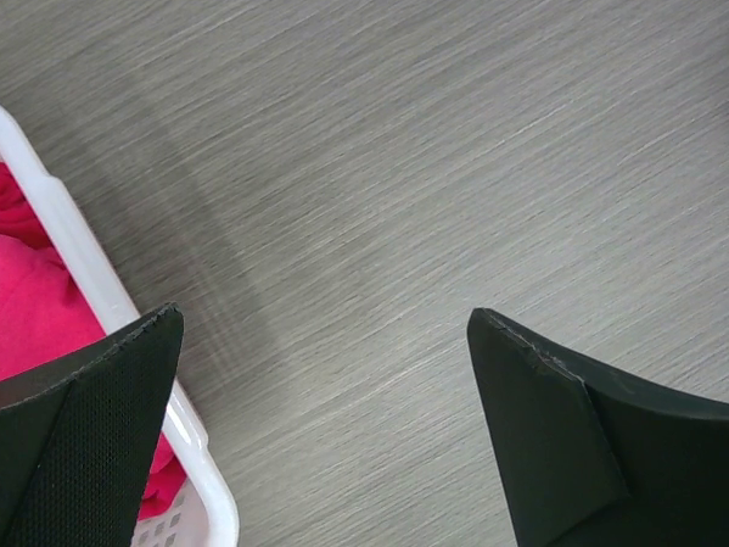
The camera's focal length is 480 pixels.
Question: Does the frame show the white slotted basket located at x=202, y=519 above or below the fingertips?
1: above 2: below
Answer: 2

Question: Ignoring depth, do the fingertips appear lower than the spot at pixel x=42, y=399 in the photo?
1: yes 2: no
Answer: 2

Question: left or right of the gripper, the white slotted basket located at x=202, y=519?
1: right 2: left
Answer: 2

